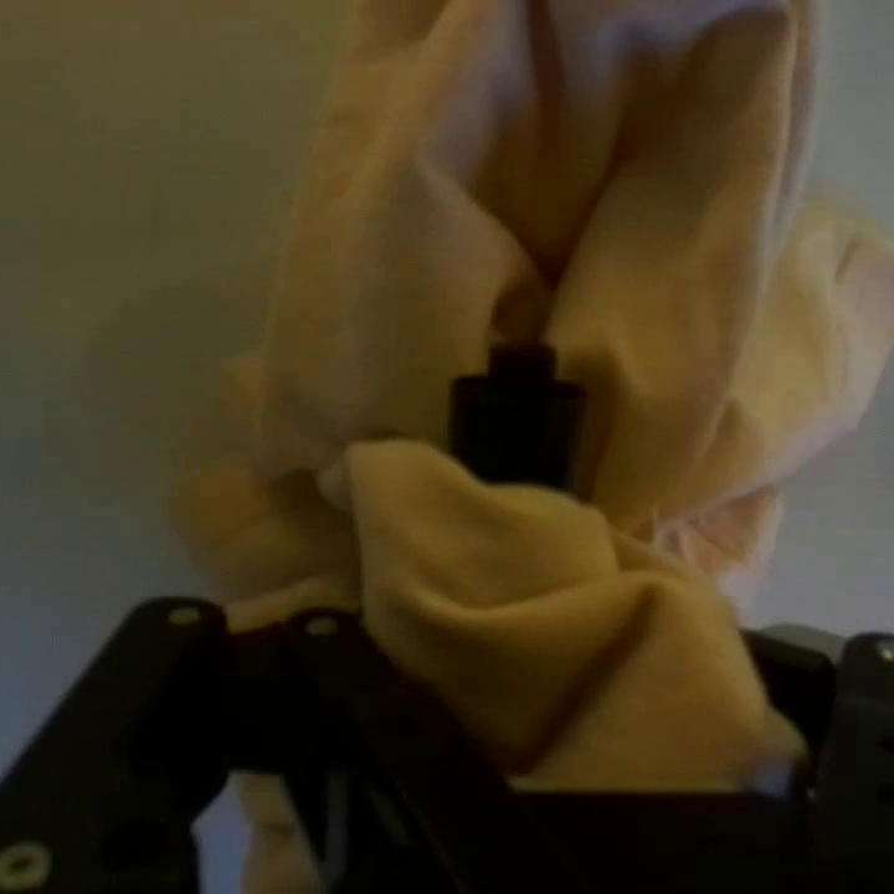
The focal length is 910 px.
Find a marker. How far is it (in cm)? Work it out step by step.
Location: (518, 427)
Edge pixels: (450, 405), (581, 420)
Span in pixels = √((581 − 450)² + (420 − 405)²) = 132 px
Physical span ≈ 2.1 cm
Distance = focal length × physical span ÷ span in pixels = 910 × 2.1 ÷ 132 = 14.5 cm
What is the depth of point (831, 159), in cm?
20.7
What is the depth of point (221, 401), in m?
0.22
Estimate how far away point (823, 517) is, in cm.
21.5
